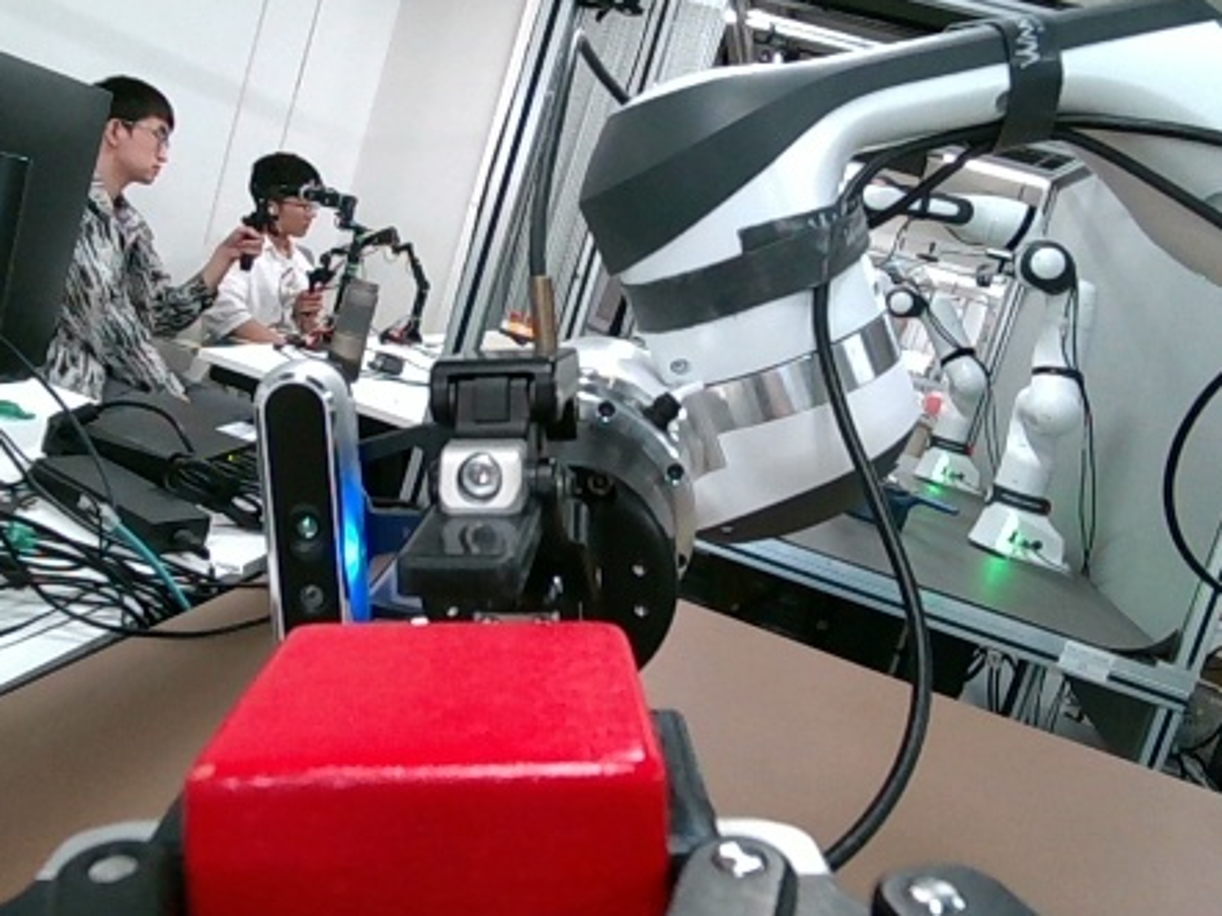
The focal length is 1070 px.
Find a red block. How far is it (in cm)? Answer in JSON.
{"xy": [428, 804], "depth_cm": 10.7}
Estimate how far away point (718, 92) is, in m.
0.434
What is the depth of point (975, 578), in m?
2.161
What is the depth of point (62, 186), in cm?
111.1
